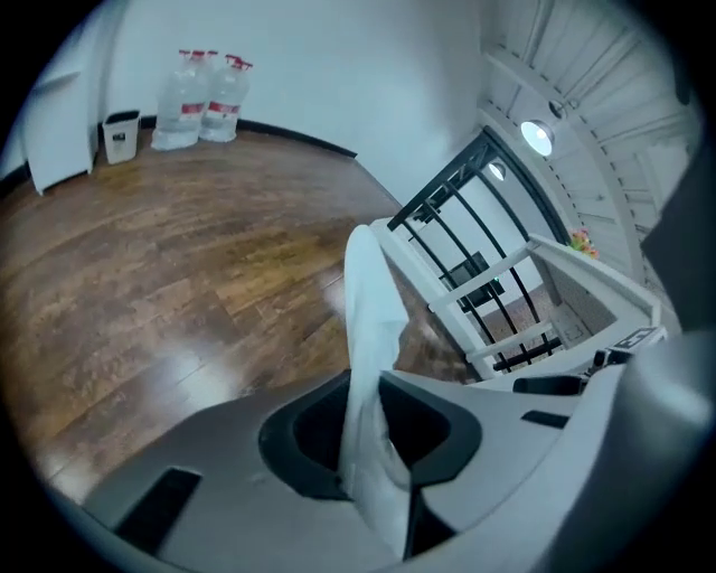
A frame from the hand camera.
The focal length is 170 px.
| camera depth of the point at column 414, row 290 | 43.9 inches |
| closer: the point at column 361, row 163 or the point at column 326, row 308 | the point at column 326, row 308 |
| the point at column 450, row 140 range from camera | 136.1 inches |
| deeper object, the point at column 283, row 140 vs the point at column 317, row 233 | the point at column 283, row 140 |
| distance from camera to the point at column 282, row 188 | 32.0 inches |
